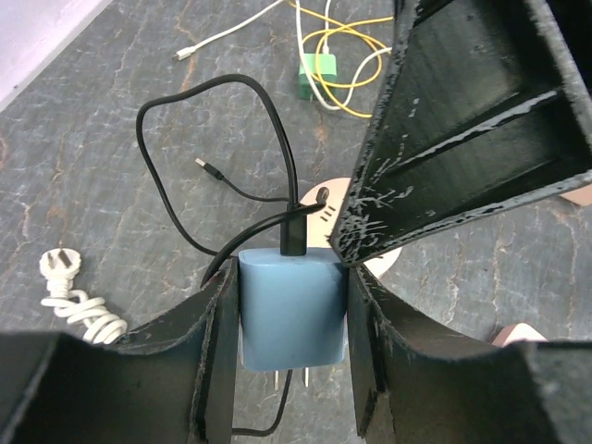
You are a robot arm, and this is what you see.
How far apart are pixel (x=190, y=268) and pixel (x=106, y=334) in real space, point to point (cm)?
8.7 centimetres
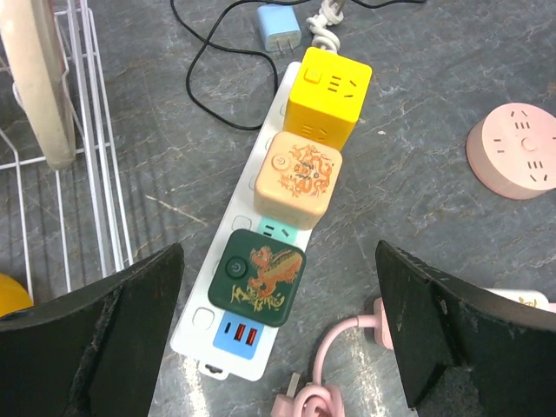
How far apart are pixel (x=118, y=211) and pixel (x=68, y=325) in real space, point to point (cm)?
28.0 centimetres
